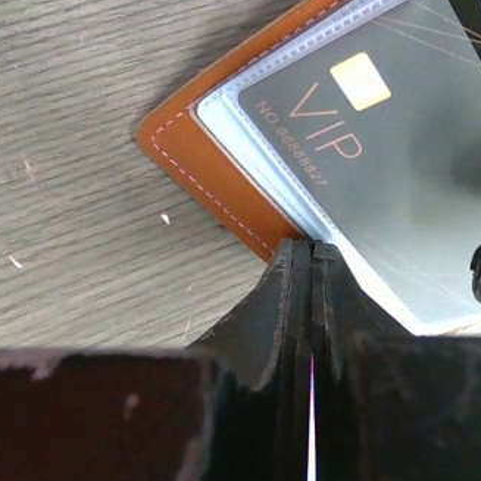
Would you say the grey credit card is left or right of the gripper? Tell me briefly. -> Right, judging by the image.
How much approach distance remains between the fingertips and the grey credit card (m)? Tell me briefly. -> 0.010 m forward.
